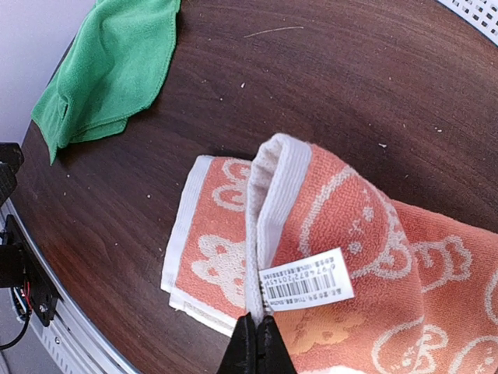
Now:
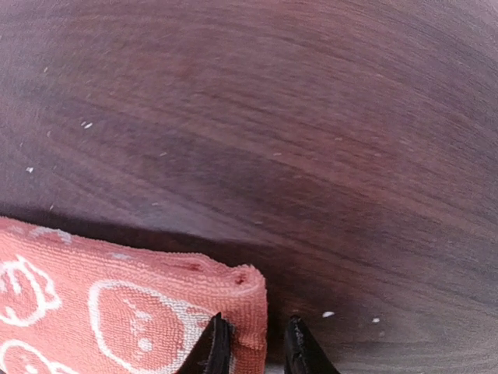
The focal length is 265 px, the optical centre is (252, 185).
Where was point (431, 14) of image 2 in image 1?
out of view
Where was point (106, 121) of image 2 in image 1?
[452, 133]
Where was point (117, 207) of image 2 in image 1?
[459, 183]
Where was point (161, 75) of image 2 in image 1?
[479, 118]
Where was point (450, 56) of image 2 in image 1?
out of view
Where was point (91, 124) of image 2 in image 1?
[441, 130]
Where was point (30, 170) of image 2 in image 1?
[383, 145]
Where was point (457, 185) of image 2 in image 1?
out of view
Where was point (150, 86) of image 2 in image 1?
[474, 121]
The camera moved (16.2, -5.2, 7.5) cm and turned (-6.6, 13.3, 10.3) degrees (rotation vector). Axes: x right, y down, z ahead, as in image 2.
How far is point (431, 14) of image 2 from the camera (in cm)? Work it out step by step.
In image 1: out of view, so can't triangulate
Depth ≈ 8.8 cm
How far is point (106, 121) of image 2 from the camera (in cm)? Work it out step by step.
In image 1: (452, 133)
Lens distortion: too large to triangulate
Depth ≈ 10.1 cm
